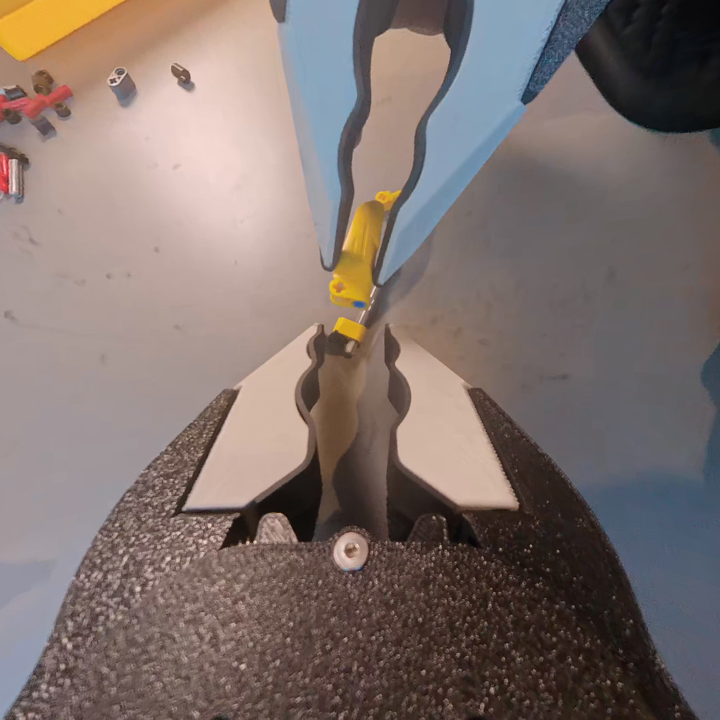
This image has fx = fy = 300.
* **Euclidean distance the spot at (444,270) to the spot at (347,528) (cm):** 13.8
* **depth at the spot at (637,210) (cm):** 17.9
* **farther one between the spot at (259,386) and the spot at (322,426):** spot at (322,426)
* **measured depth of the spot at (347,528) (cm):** 13.3
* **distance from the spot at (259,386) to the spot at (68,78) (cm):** 25.3
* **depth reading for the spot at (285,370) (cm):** 10.3
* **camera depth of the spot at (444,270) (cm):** 16.6
